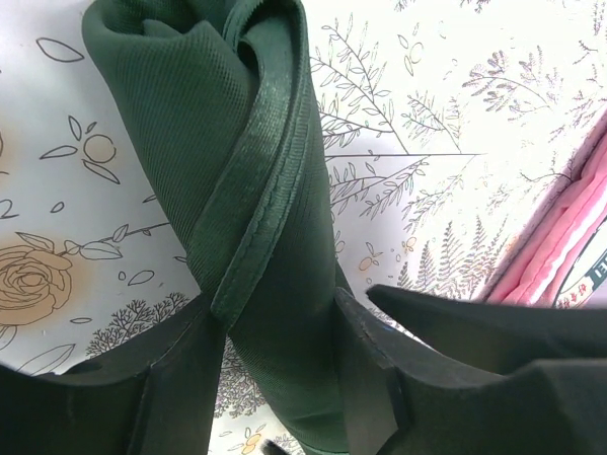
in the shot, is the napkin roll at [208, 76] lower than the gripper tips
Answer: No.
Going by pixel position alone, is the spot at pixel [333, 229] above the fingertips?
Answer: Yes.
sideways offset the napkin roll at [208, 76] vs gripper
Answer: Approximately 1.4 centimetres left.
